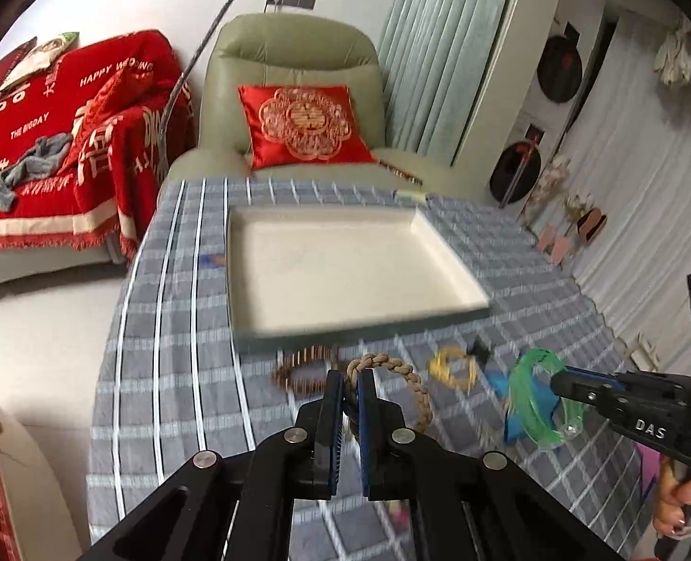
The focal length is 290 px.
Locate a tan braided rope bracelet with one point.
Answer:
[414, 386]

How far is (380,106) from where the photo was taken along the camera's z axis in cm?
113.4

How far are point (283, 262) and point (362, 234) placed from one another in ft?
0.44

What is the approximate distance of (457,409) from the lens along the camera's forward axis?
0.793ft

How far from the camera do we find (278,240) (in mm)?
367

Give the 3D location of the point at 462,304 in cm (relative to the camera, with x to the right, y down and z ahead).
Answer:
(15.0, 2.9, 35.5)

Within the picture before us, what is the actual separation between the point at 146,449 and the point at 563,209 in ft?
8.24

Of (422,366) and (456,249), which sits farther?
(456,249)

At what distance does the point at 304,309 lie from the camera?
11.47 inches

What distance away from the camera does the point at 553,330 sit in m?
0.36

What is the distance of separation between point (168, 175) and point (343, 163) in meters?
0.53

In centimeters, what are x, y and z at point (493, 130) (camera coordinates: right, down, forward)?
(64.7, -67.9, 106.1)

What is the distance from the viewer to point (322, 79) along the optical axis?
3.193 ft

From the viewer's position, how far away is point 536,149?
151.0 cm

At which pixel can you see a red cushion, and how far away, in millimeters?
(305, 120), 842 millimeters

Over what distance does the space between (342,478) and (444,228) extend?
44.3cm

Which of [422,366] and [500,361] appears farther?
[500,361]

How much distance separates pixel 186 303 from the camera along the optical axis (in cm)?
26.9
